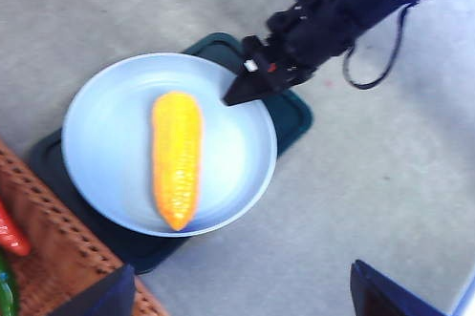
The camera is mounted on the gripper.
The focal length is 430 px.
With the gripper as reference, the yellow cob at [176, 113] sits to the left.
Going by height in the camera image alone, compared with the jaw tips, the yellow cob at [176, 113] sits higher.
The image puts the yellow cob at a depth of 0.417 metres.
